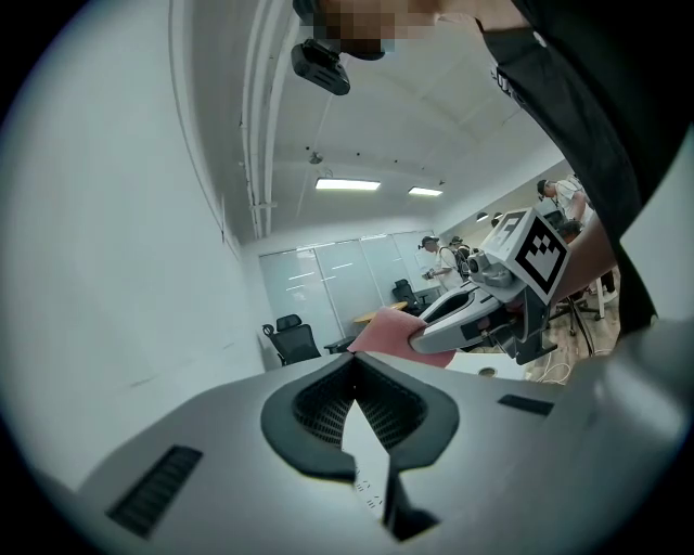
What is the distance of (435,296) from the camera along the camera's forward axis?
4.07 metres

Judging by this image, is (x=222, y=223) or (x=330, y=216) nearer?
(x=222, y=223)

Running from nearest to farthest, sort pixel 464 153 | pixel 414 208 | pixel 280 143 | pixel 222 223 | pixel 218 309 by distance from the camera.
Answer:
pixel 218 309 < pixel 222 223 < pixel 280 143 < pixel 464 153 < pixel 414 208

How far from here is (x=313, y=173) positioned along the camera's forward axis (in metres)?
2.70

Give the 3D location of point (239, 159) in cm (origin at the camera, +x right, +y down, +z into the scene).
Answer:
(-166.2, -175.1, 186.1)

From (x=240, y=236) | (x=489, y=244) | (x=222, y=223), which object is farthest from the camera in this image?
(x=240, y=236)

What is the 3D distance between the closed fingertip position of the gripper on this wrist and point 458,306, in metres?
0.15

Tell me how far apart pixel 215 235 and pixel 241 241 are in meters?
1.81

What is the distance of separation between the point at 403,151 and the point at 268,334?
4605mm

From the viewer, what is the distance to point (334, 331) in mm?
3036

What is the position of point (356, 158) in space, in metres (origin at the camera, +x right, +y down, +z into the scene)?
(0.138, -2.532, 3.067)

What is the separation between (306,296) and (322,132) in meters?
2.98

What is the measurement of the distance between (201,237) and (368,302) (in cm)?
310.6

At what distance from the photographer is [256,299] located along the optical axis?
2.59 metres

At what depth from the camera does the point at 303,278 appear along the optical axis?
10.119 feet

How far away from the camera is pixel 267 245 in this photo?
2937mm

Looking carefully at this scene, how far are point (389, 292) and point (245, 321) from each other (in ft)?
9.96

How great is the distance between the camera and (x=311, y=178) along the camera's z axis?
2.78 m

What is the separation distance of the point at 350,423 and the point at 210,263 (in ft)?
4.16

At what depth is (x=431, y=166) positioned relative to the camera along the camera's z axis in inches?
150.48

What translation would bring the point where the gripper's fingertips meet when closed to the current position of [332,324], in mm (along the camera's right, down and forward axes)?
(-344, 887, 2948)

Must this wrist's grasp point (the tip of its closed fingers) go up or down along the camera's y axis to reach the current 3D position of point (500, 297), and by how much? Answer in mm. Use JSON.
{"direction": "up", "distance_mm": 33}

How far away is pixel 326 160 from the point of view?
279.1cm

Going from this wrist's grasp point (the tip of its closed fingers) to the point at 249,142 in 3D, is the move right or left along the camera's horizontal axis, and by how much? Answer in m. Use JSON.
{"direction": "left", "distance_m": 0.948}

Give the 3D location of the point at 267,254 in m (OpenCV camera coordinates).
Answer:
(-1.567, -0.417, 2.891)

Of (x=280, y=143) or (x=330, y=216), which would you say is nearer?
(x=280, y=143)

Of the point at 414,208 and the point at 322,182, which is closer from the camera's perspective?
the point at 322,182
